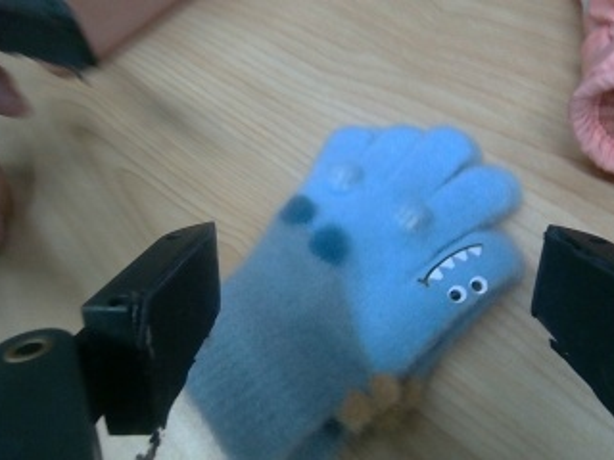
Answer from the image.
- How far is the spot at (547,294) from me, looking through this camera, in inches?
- Roughly 3.3 inches.
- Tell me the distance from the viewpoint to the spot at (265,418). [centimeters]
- Approximately 12.4 centimeters.
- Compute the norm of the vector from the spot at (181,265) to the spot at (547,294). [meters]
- ~0.075 meters
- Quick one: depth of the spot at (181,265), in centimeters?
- It's 8.1 centimeters away.
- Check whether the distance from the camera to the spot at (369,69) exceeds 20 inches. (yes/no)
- no
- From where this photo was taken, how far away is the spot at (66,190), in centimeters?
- I'd estimate 21.6 centimeters.
